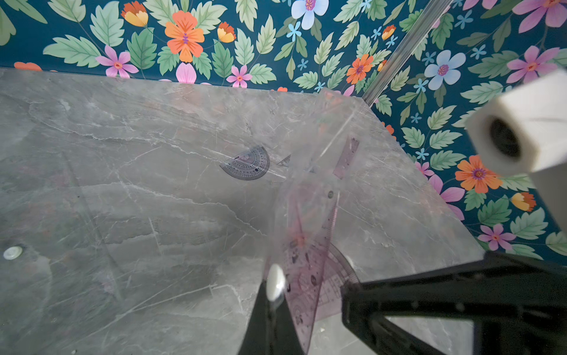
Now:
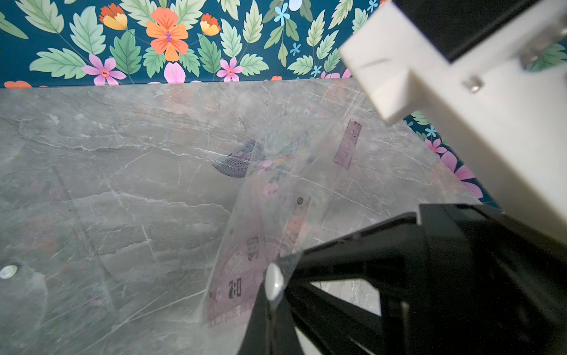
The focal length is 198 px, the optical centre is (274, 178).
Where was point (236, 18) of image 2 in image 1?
[251, 29]
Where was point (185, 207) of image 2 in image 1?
[191, 204]
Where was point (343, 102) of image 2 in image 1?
[343, 118]
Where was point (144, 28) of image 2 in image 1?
[163, 28]
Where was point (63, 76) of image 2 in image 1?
[76, 63]
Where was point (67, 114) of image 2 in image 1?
[78, 101]
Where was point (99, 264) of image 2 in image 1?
[105, 252]
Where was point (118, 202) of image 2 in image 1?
[126, 193]
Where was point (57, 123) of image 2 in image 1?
[67, 109]
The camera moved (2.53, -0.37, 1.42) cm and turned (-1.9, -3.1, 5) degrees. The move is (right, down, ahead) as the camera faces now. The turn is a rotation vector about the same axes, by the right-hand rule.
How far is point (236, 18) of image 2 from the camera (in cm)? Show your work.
In image 1: (251, 29)
Lens distortion: small, but non-square pixels can throw off triangulation
Depth by eye ≈ 40.0 cm
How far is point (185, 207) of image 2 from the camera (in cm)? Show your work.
In image 1: (191, 204)
Lens distortion: small
Without the rotation = (191, 204) rotated by (1.9, 3.1, -5) degrees = (206, 203)
Parallax in x = 206 - 185 = 21 px
Pixels from centre = 206 - 274 = -68 px
Depth = (focal length * move right - pixels from centre * move ahead) / parallax = (198 * 2.53 - (-68) * 1.42) / 21 = (500.94 - (-96.56)) / 21 = 597.5 / 21 = 28.5 cm
